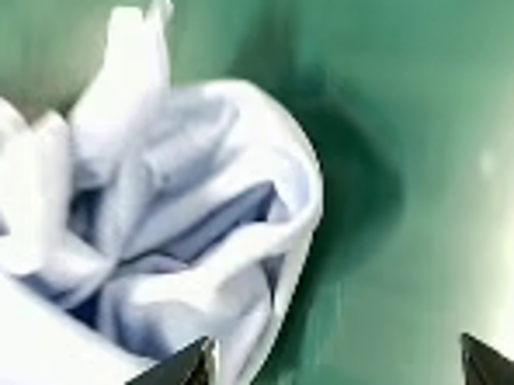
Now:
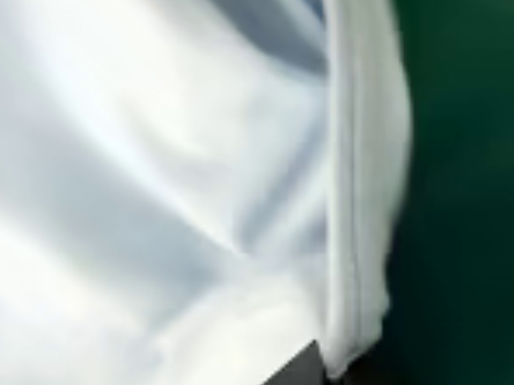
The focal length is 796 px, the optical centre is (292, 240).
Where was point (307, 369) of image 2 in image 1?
on the gripper
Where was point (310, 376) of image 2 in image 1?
on the gripper
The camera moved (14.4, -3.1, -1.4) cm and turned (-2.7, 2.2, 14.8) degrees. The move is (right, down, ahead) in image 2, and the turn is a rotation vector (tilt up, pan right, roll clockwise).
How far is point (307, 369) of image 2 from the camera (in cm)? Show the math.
Same point in image 1: it moves with the camera, so can't triangulate
Depth ≈ 14.9 cm
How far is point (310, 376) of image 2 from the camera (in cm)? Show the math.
Same point in image 1: it moves with the camera, so can't triangulate
Depth ≈ 14.5 cm
